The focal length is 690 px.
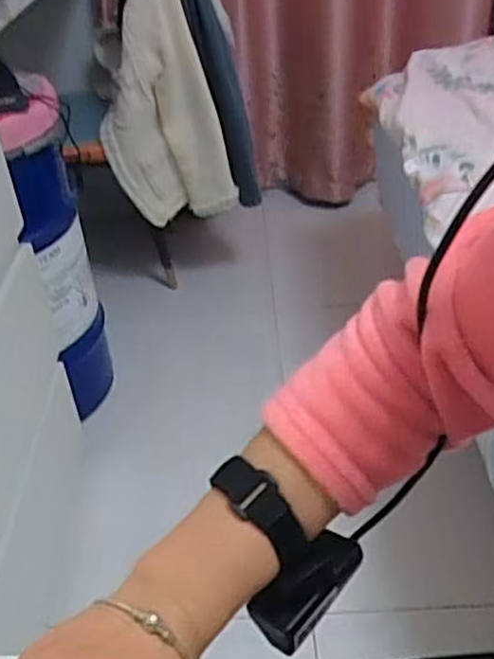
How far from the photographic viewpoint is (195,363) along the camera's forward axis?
175.8cm

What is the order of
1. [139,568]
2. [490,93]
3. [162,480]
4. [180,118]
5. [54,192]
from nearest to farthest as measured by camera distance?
[139,568]
[54,192]
[490,93]
[180,118]
[162,480]

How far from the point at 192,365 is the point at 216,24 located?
2.664 feet

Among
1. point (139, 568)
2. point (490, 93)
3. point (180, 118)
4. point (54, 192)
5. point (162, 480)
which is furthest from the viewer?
point (162, 480)

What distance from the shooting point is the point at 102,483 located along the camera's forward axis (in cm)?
156.7

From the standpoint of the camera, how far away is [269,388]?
1831 mm

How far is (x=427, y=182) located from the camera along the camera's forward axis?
103.6 cm

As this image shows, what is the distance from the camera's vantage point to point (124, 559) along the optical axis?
1.612 m

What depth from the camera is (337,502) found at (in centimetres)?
37.9

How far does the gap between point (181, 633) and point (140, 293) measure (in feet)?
4.651

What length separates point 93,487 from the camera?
1.550 m

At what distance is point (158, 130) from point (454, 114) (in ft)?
2.062

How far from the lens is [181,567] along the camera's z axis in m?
0.361

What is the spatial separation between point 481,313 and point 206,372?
1.453m

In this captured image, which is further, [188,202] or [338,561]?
[188,202]

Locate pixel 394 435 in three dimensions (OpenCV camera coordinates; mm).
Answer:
(80, 57, 379)

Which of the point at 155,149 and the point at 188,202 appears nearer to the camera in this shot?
the point at 155,149

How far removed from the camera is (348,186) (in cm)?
221.6

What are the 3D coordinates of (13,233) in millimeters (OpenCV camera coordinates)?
(-345, -142, 995)

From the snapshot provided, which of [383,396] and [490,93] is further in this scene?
[490,93]

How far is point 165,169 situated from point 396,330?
128.4 centimetres

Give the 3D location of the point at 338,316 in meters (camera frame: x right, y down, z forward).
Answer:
(0.240, -0.034, 1.805)
